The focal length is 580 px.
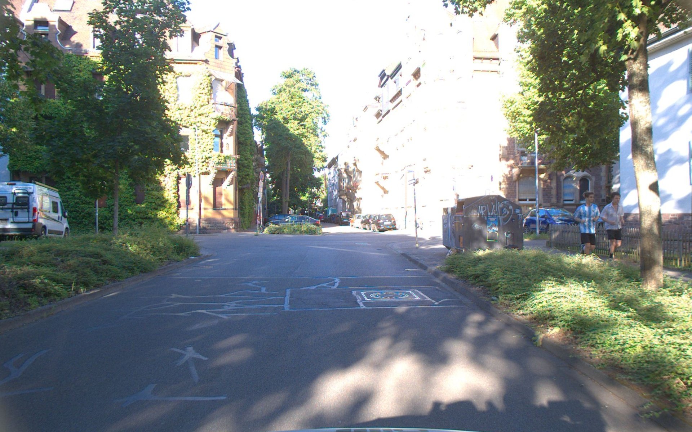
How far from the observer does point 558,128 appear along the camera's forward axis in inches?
436

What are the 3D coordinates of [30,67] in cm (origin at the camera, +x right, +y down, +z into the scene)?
(-497, -214, 899)

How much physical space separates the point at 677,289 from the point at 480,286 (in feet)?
14.2

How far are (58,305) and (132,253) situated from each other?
4.78 m

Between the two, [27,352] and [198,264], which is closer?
[27,352]

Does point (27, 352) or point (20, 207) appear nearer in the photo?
point (27, 352)

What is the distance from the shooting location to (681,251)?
13.3 metres

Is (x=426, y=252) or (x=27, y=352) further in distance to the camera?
(x=426, y=252)

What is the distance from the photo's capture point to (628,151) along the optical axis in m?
21.5

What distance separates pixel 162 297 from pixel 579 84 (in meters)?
8.71

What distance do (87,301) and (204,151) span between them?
100 feet

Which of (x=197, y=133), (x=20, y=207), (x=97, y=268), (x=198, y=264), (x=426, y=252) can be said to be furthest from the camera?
(x=197, y=133)

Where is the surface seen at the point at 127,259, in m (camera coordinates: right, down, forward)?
(-5.17, 1.04, 13.42)

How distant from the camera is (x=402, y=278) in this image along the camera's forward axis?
13.4m

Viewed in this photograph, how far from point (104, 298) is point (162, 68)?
7012 millimetres

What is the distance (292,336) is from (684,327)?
14.3 ft

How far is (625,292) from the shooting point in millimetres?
6926

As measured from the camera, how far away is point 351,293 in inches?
438

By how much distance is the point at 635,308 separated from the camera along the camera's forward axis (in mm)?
6253

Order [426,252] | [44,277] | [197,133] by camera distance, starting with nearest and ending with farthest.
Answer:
[44,277] → [426,252] → [197,133]

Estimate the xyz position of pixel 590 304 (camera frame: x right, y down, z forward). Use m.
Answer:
(2.77, 1.02, 6.74)

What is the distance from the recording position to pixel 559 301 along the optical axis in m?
7.50

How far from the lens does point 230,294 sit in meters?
11.0
